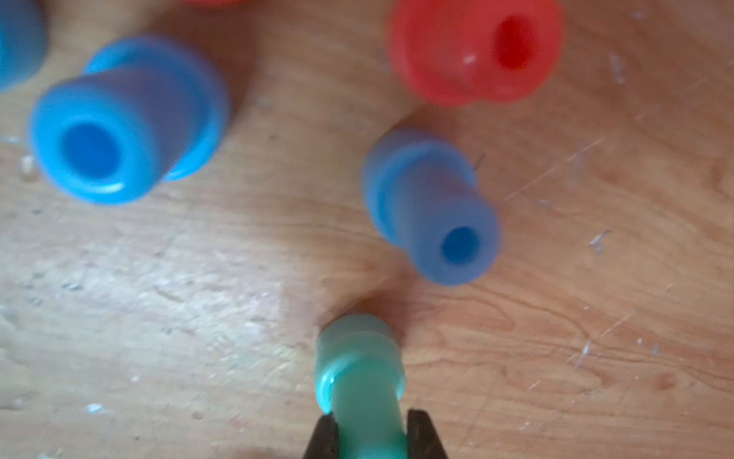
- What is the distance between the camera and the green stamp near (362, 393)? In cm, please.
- It's 9.7 cm away.
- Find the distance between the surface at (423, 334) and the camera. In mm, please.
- 128 mm.
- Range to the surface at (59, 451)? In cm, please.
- 12.6 cm from the camera.
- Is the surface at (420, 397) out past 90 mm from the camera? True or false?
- true
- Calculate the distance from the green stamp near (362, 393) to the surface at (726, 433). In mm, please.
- About 192 mm apart.
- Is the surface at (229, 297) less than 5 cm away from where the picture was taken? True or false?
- false
